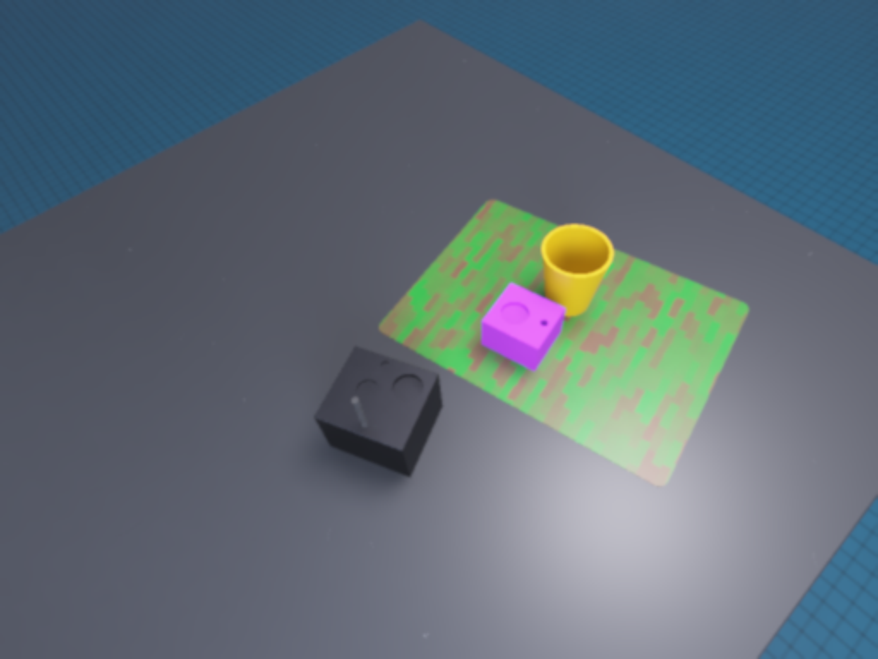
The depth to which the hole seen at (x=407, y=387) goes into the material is 0.006 metres.
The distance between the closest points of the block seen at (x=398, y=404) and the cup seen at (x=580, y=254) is 0.171 metres.
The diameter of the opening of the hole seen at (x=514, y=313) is 0.031 metres.
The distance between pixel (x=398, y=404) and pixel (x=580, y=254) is 0.287 metres.
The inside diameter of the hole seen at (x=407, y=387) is 0.031 metres.
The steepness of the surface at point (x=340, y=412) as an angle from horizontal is 0 deg.
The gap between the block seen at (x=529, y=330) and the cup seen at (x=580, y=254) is 0.015 metres.
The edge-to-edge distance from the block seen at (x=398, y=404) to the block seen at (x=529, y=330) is 0.091 metres.
